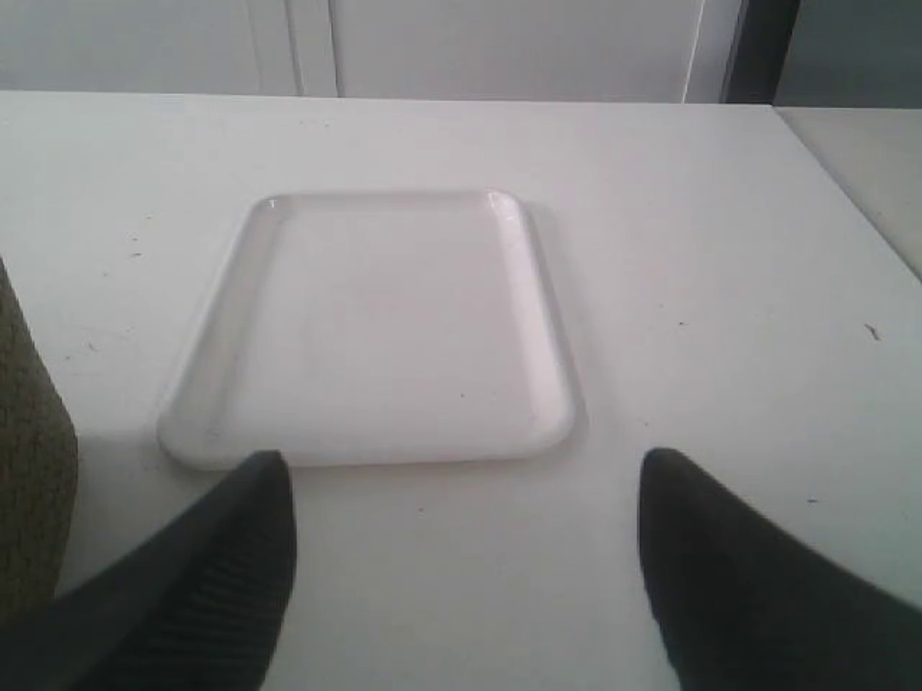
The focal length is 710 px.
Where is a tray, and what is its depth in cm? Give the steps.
Location: (378, 328)
Endpoints: (199, 334), (554, 322)
Size in pixels = sqrt((554 - 199)^2 + (334 - 322)^2) = 355 px
Real size: about 19.5 cm
Distance = focal length * real size / size in pixels = 710 * 19.5 / 355 = 39.0 cm
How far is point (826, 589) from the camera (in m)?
0.076
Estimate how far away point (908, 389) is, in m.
0.361
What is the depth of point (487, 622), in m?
0.257
